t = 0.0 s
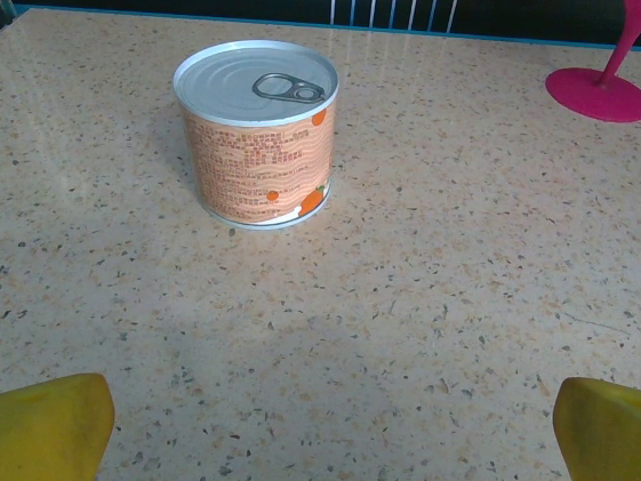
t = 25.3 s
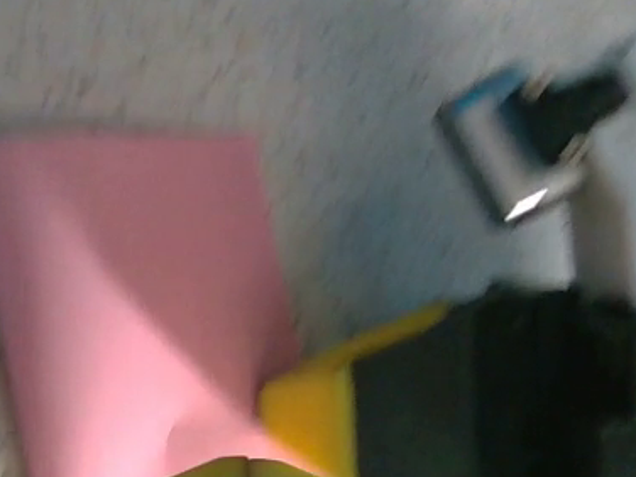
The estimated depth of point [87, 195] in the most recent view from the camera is 172 mm.
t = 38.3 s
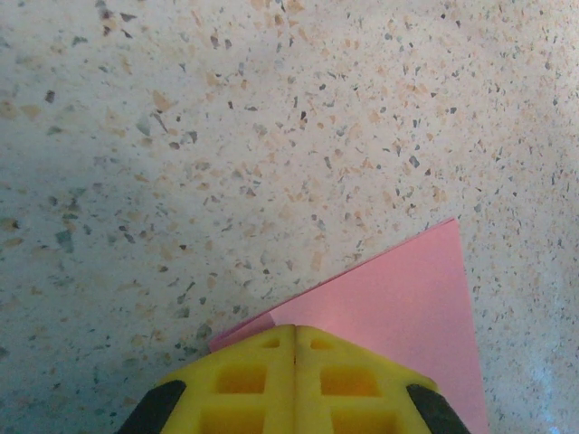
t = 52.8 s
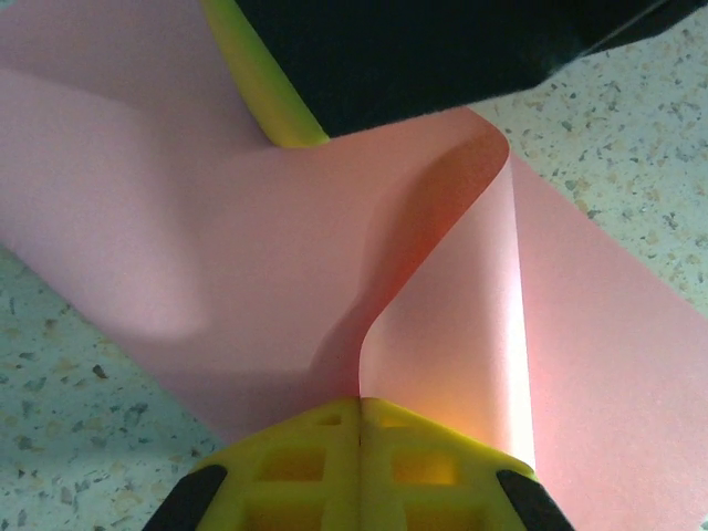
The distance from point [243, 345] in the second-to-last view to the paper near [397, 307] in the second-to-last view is 61 mm.
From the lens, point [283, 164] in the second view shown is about 225 mm away.
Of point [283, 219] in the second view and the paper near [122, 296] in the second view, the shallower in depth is the paper near [122, 296] in the second view.
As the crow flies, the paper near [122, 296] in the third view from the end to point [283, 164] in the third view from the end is 77 mm.
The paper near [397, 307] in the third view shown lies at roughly 118 mm from the camera.
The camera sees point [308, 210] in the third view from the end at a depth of 229 mm.
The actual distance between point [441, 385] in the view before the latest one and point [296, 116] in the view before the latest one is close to 112 mm.
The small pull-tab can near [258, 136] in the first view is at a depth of 185 mm.
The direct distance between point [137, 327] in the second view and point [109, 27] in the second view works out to 88 mm.
